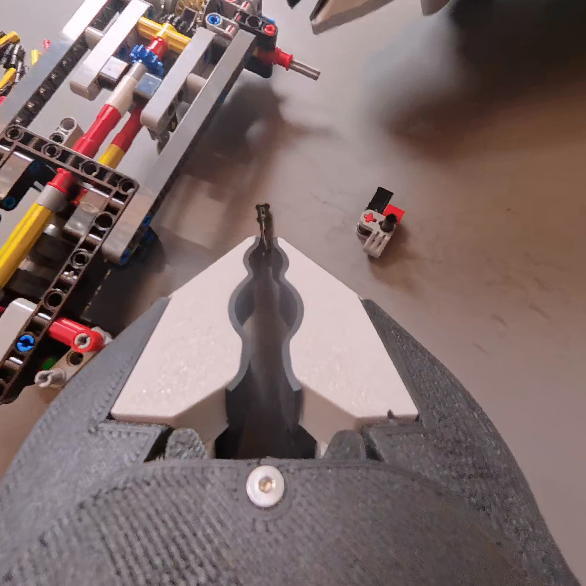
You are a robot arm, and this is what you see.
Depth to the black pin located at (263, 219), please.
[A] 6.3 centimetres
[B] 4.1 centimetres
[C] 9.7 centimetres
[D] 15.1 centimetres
D
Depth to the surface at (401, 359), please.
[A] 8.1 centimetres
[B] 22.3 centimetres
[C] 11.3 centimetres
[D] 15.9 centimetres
A
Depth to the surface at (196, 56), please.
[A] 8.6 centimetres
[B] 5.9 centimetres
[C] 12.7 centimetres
C
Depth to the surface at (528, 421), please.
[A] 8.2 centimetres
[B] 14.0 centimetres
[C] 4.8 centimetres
B
